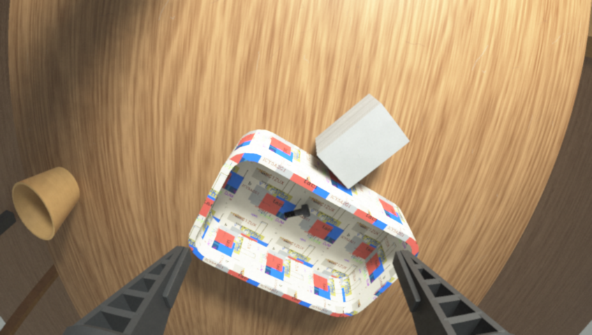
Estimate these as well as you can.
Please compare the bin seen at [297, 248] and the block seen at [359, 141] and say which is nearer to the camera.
the block
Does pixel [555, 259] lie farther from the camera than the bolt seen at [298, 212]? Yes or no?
yes
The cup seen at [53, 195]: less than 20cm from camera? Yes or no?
no
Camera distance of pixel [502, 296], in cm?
175.7cm
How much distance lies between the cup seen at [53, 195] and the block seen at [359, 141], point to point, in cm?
37.6cm
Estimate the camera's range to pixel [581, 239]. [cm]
154.4cm
